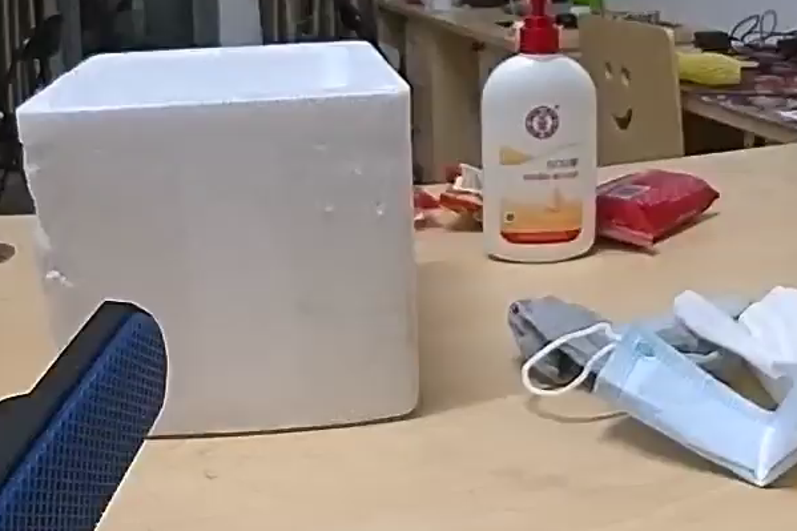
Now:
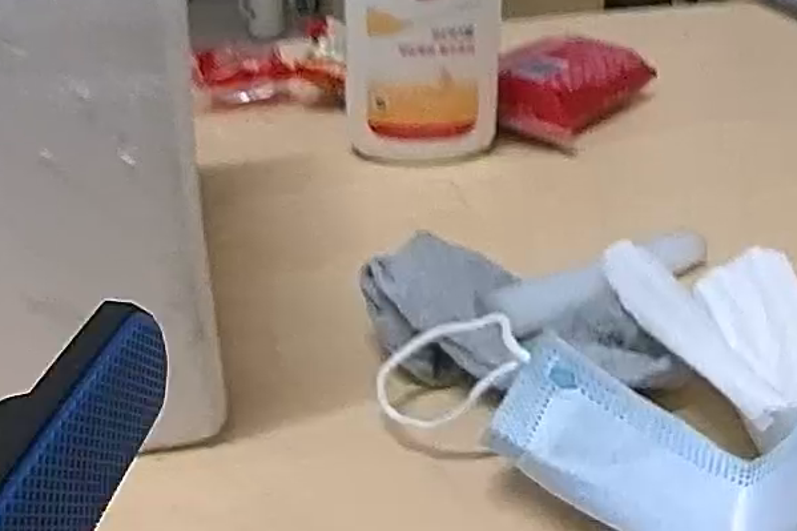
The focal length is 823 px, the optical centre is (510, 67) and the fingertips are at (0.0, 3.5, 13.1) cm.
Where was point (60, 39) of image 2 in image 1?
[346, 139]
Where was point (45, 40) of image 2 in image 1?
[338, 140]
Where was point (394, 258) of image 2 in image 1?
[531, 302]
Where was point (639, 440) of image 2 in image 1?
[696, 392]
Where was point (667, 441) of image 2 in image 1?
[715, 395]
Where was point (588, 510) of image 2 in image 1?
[662, 429]
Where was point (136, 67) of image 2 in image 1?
[390, 157]
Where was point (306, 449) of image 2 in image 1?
[470, 419]
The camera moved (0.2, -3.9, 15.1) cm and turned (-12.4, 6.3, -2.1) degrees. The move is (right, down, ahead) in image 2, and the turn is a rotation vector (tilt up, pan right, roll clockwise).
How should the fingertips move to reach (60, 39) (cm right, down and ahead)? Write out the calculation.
In image 1: (346, 139)
Lens distortion: too large to triangulate
Estimated depth: about 17.4 cm
Right of the camera: about -10.7 cm
Down from the camera: about -0.7 cm
From the fingertips = (right, down, depth) - fingertips = (-10.7, -0.7, 17.4) - (0.0, 3.5, 13.1) = (-10.7, -4.2, 4.3) cm
Between the fingers? no
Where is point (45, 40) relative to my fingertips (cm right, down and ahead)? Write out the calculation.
In image 1: (338, 140)
Lens distortion: too large to triangulate
Estimated depth: about 17.3 cm
Right of the camera: about -11.0 cm
Down from the camera: about -0.7 cm
From the fingertips = (right, down, depth) - fingertips = (-11.0, -0.7, 17.3) - (0.0, 3.5, 13.1) = (-11.0, -4.2, 4.2) cm
Between the fingers? no
